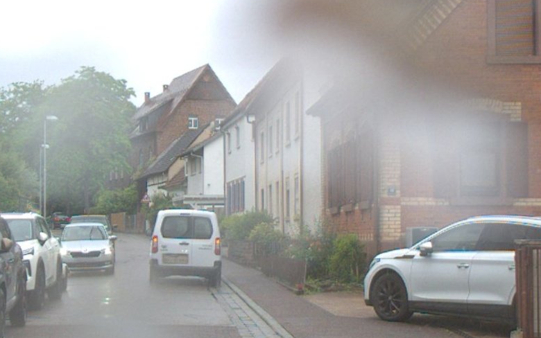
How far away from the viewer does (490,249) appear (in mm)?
15923

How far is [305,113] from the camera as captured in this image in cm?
3692

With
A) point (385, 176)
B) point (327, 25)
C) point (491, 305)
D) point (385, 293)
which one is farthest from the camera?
point (327, 25)

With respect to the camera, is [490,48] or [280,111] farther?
[280,111]

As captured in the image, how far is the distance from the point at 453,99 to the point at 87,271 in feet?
41.2

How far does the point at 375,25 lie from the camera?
2600cm

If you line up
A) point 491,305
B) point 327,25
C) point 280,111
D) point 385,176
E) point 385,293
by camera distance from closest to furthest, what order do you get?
point 491,305 < point 385,293 < point 385,176 < point 327,25 < point 280,111

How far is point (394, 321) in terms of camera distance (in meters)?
16.9

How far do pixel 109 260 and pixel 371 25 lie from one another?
1072 cm

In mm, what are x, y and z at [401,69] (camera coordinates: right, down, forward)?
(2770, -2020, 24264)

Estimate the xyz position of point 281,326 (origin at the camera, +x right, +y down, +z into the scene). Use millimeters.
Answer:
(162, 2253, 16728)

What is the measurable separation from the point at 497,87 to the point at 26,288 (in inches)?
483

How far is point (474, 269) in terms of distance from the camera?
15.9 metres

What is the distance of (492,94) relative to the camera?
24.5 metres

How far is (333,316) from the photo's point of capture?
18.1 meters

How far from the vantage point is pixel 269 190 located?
159ft

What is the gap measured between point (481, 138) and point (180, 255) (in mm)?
7462

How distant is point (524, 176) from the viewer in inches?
962

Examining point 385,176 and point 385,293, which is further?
point 385,176

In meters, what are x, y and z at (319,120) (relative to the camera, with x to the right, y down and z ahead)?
(1.57, -1.49, 36.99)

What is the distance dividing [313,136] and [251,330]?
20.5 metres

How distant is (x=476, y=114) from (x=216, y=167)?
54973 millimetres

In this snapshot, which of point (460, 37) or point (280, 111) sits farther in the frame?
point (280, 111)
